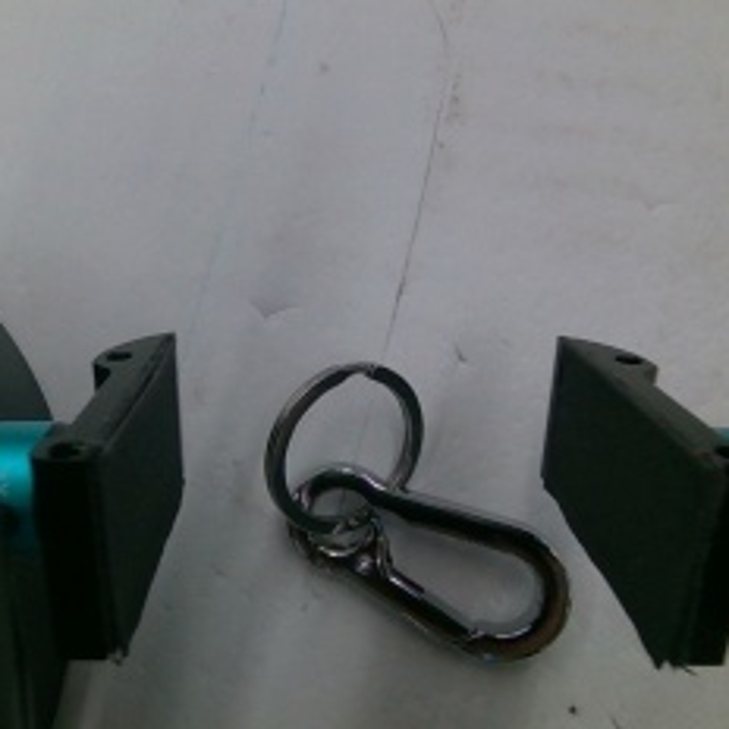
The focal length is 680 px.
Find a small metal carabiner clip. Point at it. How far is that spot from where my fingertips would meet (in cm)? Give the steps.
Where the fingertips would meet: pixel (361, 389), depth ≈ 11.2 cm
Small metal carabiner clip: pixel (340, 542), depth ≈ 11.7 cm
Forward = object depth − fingertip depth = 11.7 − 11.2 = 0.5 cm
Right of the fingertips ≈ -0.3 cm
Down from the fingertips ≈ 2.7 cm
Straight-line distance = √(forward² + right² + down²) = √(0.5² + (-0.3)² + 2.7²) = 2.8 cm
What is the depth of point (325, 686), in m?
0.115
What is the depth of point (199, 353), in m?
0.128
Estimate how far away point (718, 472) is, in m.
0.064
